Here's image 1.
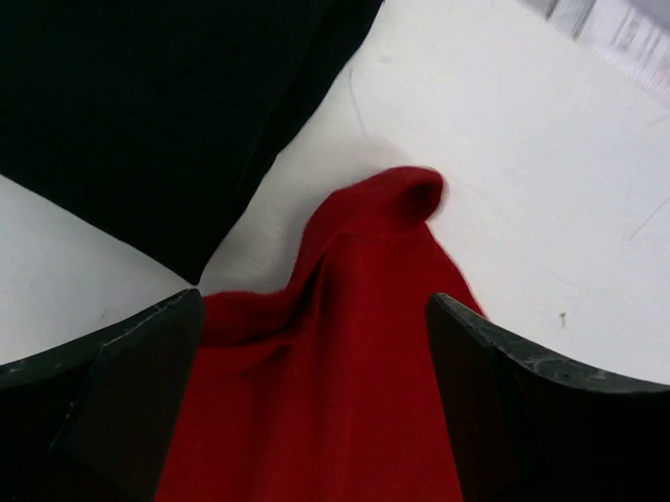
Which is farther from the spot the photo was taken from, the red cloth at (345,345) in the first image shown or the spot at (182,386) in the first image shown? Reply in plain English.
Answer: The red cloth at (345,345) in the first image shown is further.
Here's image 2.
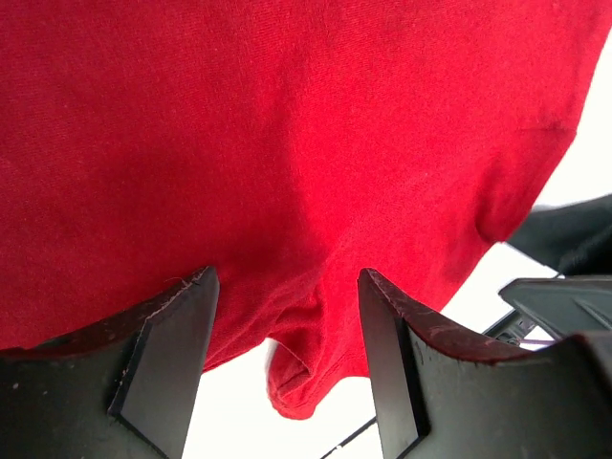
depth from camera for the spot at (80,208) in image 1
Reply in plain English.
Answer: Close to 19.2 cm.
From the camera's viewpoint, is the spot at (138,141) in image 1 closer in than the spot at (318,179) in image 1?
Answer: Yes.
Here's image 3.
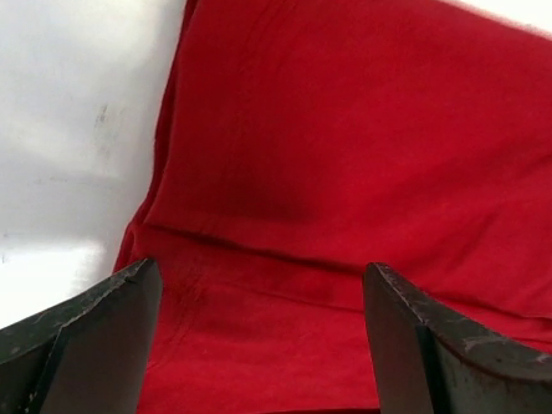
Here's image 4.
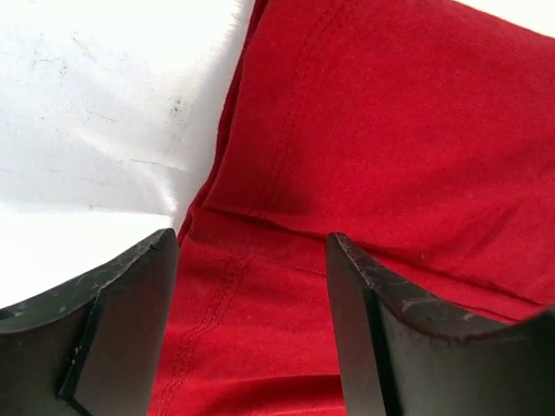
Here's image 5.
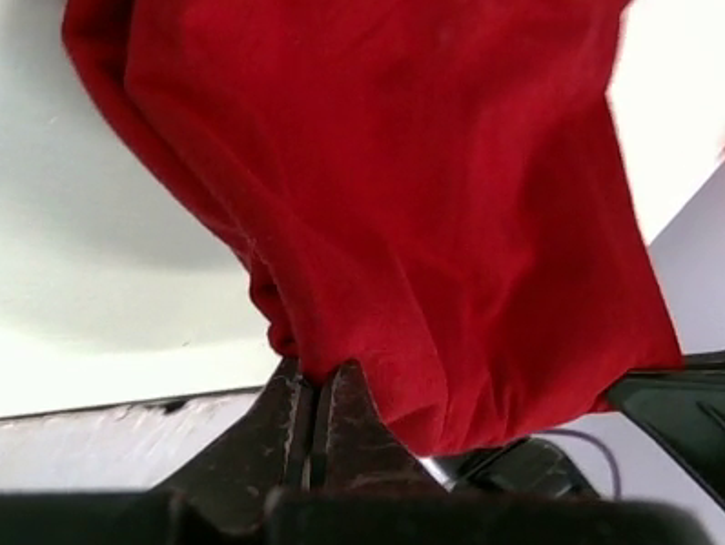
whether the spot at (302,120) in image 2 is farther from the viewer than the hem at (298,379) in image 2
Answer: No.
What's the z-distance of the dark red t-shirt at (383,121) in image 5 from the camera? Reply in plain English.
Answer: Roughly 24.8 cm from the viewpoint.
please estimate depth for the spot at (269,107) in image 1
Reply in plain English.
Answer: The depth is 19.6 cm.
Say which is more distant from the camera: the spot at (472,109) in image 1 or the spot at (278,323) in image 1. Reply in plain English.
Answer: The spot at (472,109) in image 1.
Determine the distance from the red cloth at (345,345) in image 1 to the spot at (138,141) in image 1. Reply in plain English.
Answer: ~14.4 cm
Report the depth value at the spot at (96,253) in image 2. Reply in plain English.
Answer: Its depth is about 12.1 cm.
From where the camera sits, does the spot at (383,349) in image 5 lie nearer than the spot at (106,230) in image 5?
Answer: Yes.
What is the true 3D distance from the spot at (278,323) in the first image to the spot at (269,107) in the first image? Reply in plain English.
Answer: Around 10.9 cm.
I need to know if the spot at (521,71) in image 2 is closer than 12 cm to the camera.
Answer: No.
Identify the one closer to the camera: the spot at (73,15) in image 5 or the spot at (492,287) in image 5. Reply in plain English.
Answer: It looks like the spot at (73,15) in image 5 is nearer.
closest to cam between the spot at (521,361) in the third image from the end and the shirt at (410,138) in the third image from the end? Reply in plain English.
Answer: The closer one is the spot at (521,361) in the third image from the end.
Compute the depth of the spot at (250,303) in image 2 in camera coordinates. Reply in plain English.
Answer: Looks like 16.5 cm.
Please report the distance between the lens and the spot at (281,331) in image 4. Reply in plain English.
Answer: That's 19.1 cm.
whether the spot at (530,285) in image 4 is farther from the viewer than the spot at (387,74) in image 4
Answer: Yes.
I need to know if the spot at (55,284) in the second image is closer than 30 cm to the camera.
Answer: Yes.
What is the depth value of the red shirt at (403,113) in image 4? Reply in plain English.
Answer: Depth: 15.8 cm.
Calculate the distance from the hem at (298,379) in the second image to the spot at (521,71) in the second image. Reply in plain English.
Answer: Just about 19.7 cm.
